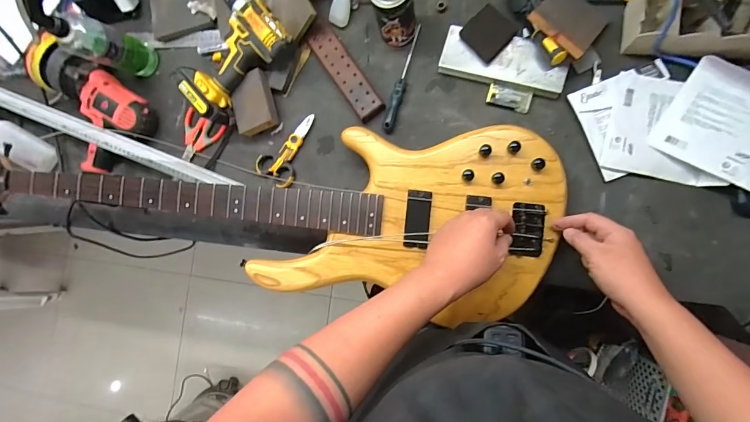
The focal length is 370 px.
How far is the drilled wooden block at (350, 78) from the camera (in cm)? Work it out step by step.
Endpoints: (312, 26), (375, 116)
Physical span ≈ 19.6 cm
Apparent span = sqrt((375 - 312)^2 + (116 - 26)^2) = 110 px
Depth = focal length * physical span / apparent span = 370 * 19.6 / 110 = 65.9 cm
